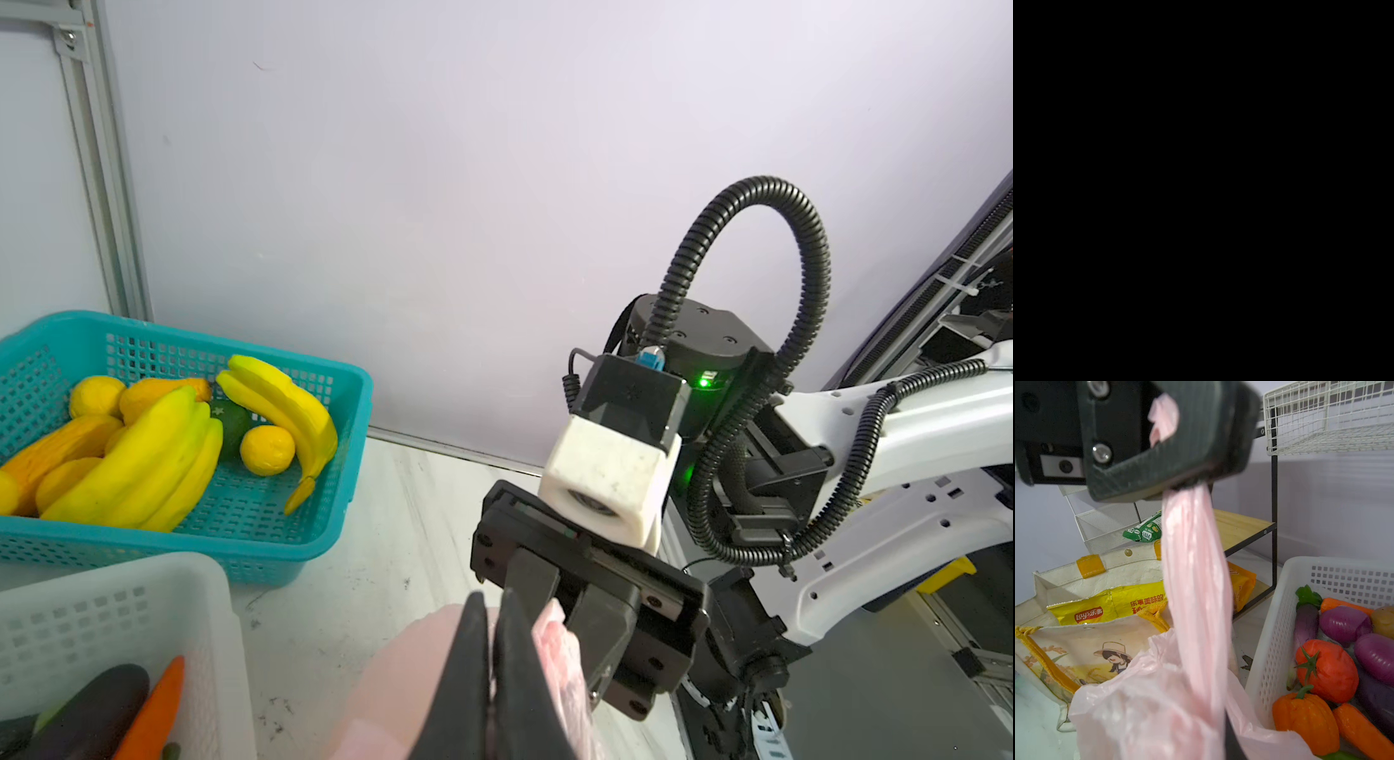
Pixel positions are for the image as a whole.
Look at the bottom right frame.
How far laterally do the gripper fingers have to travel to be aligned with the crisp packet @ <1108, 607>? Round it.
=> Left 13 cm
How far does the hand need to go straight ahead to be even with the crisp packet @ <1108, 607>? Round it.
=> About 20 cm
